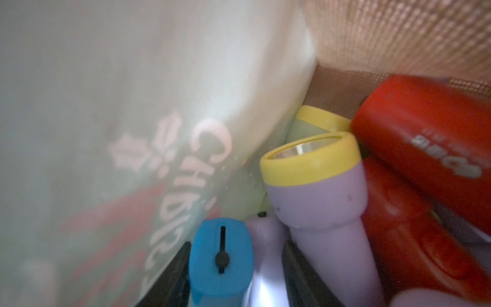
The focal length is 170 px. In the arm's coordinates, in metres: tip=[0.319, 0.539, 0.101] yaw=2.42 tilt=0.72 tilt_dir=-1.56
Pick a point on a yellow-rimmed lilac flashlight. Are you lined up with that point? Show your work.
Yellow-rimmed lilac flashlight: at (319, 196)
Where the gripper would land, going straight down: (239, 251)
Error right in the picture ≈ 0.042 m
Error up in the picture ≈ 0.033 m
Picture right, in the arm's axes = (cos(yaw), sin(yaw)) = (cos(2.42), sin(2.42)) = (-0.751, 0.661)
Picture up, in the arm's axes = (-sin(yaw), cos(yaw)) = (-0.661, -0.751)
Move = error right * picture right + error up * picture up = 0.042 * (-0.751, 0.661) + 0.033 * (-0.661, -0.751) = (-0.053, 0.003) m
Goal = tip + move = (0.319, 0.539) + (-0.053, 0.003) = (0.266, 0.542) m
Distance to move = sqrt((-0.053)^2 + 0.003^2) = 0.053 m
Lined up (within 0.02 m)? 0.053 >= 0.02, so no
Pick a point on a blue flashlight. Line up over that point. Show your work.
Blue flashlight: at (220, 252)
Where the gripper would land, going straight down: (239, 251)
Error right in the picture ≈ 0.000 m
Error up in the picture ≈ 0.007 m
Picture right, in the arm's axes = (cos(yaw), sin(yaw)) = (cos(2.42), sin(2.42)) = (-0.751, 0.661)
Picture up, in the arm's axes = (-sin(yaw), cos(yaw)) = (-0.661, -0.751)
Move = error right * picture right + error up * picture up = 0.000 * (-0.751, 0.661) + 0.007 * (-0.661, -0.751) = (-0.005, -0.005) m
Goal = tip + move = (0.319, 0.539) + (-0.005, -0.005) = (0.314, 0.534) m
Distance to move = sqrt((-0.005)^2 + (-0.005)^2) = 0.007 m
Lined up to begin with (within 0.02 m)? 0.007 < 0.02, so yes
